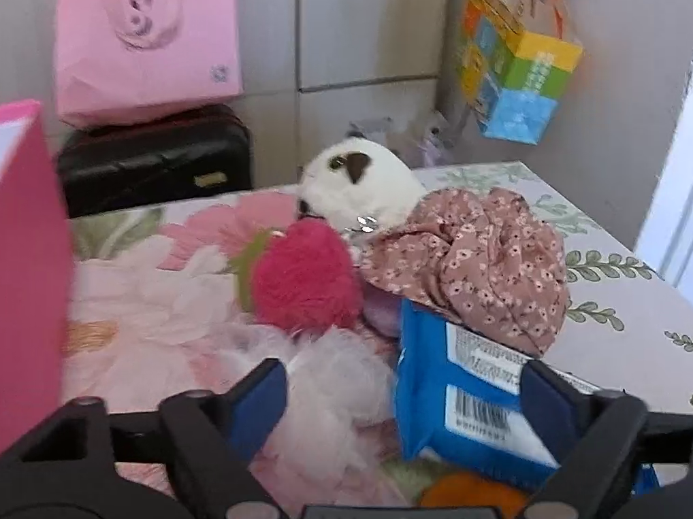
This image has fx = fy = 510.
<question>Which is the more faraway one, the white panda plush at column 357, row 178 or the pink bag at column 145, row 34?</question>
<answer>pink bag</answer>
<question>Does the red pompom at column 308, row 286 surpass 30 millimetres in width?</question>
<answer>yes</answer>
<question>What's the distance to the red pompom at column 308, row 286 from the camera position in mm?</question>
<answer>225</answer>
<question>For the log: distance between the red pompom at column 308, row 286 and the pink bag at column 145, row 34 in mm?</question>
<answer>693</answer>
